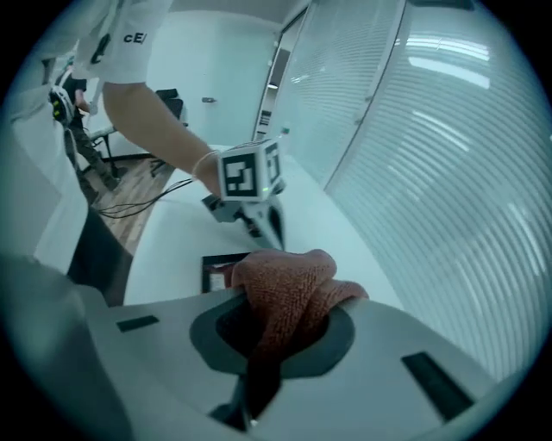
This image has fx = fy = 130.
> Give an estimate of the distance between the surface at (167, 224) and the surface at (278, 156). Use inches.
approximately 11.4 inches
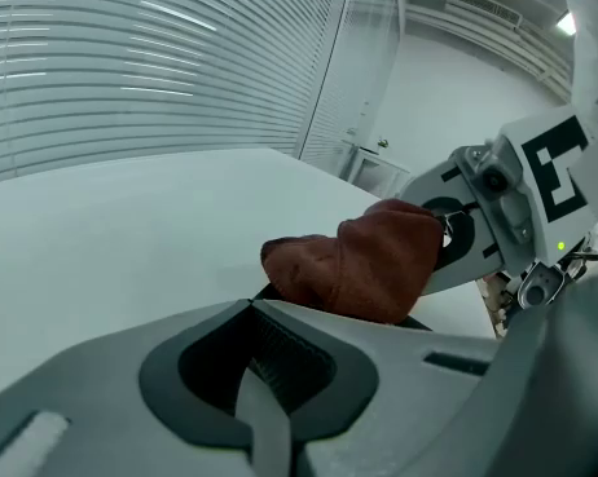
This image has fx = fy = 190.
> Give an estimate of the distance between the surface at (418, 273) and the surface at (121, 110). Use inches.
approximately 16.5 inches
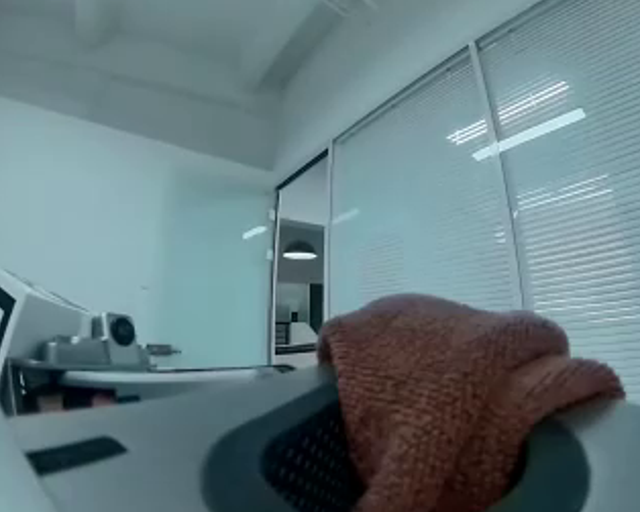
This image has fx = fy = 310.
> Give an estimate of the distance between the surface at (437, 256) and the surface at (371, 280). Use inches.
approximately 13.5 inches
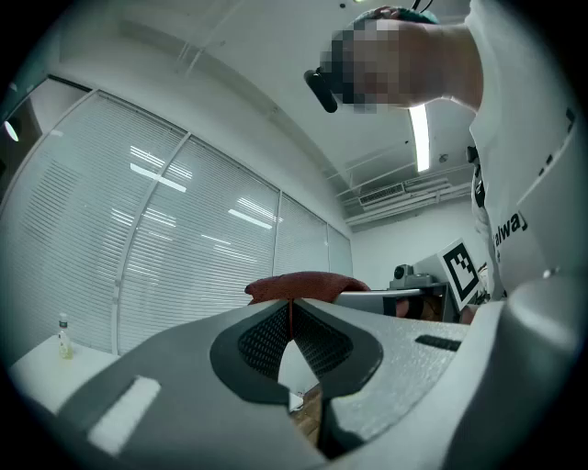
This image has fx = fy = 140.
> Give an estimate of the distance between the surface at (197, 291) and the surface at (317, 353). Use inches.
approximately 34.3 inches
